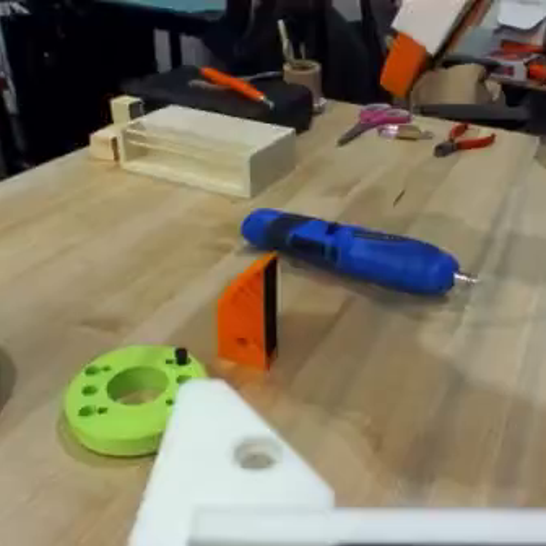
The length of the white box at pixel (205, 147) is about 21.5 centimetres.
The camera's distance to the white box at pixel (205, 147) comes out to 68.0 centimetres.
